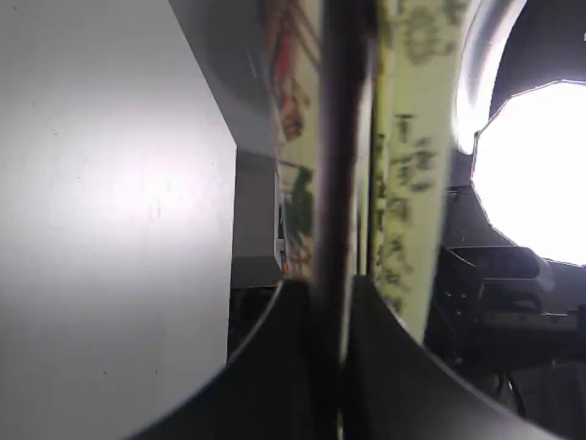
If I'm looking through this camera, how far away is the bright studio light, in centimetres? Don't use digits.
two hundred ninety-six centimetres

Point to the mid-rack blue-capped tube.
not found

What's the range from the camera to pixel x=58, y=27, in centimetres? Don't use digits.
thirty-two centimetres

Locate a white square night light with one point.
no white square night light visible

